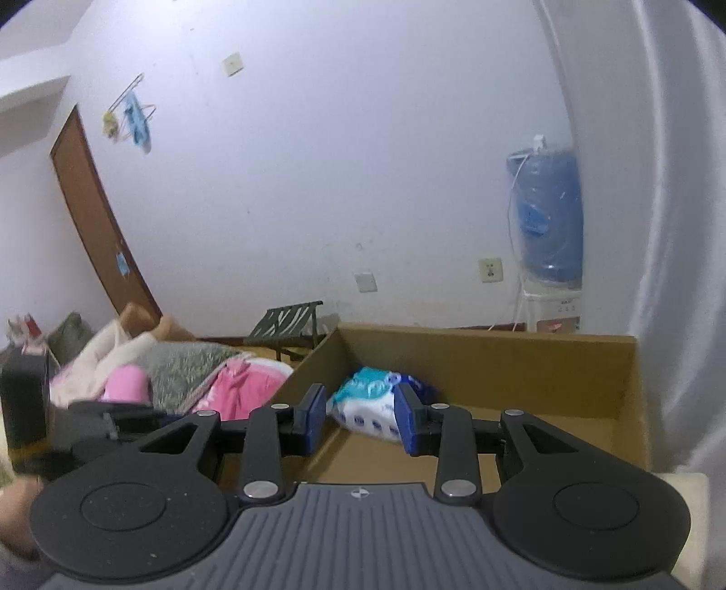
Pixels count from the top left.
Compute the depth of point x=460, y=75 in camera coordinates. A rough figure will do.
~0.77 m.
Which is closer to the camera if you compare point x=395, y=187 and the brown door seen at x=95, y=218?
Point x=395, y=187.
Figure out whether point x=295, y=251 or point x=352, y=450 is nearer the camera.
Point x=352, y=450.
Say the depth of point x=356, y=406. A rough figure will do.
~0.39 m.
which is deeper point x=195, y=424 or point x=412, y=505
Point x=195, y=424.
